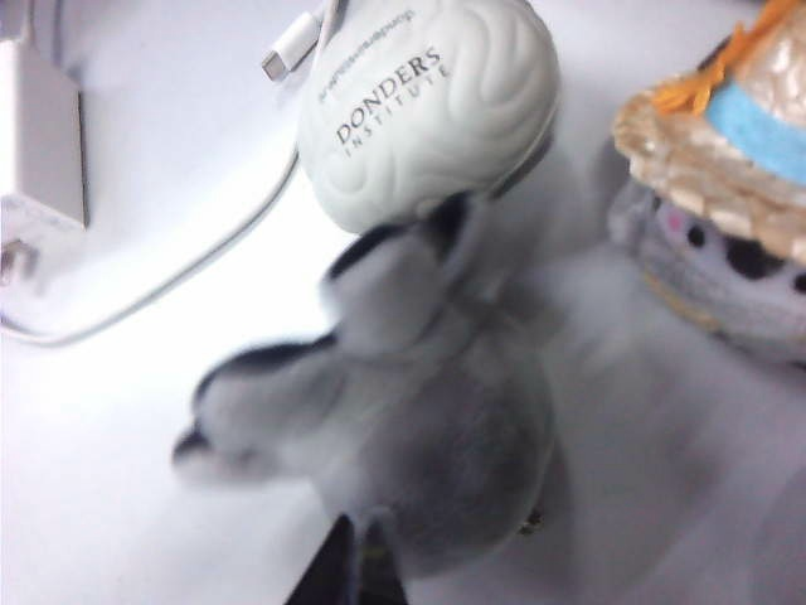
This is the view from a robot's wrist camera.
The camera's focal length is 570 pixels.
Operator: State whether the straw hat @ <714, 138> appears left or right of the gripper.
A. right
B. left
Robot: A. right
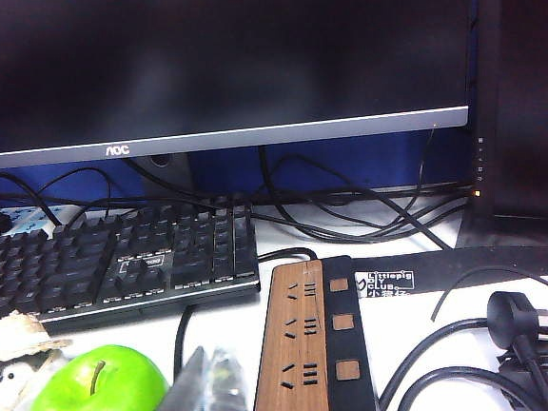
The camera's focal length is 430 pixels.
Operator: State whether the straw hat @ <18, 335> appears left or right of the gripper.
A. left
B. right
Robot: A. left
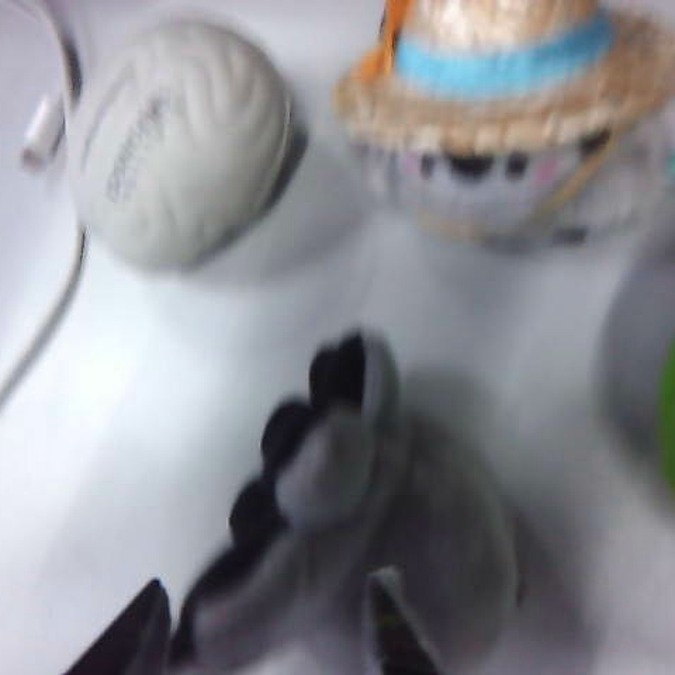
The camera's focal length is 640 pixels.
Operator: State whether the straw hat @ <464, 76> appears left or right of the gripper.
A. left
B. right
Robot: B. right
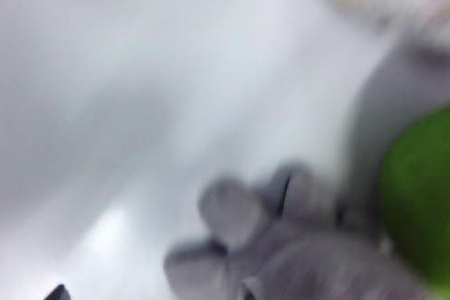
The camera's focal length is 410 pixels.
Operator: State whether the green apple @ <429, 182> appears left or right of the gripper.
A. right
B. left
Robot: A. right
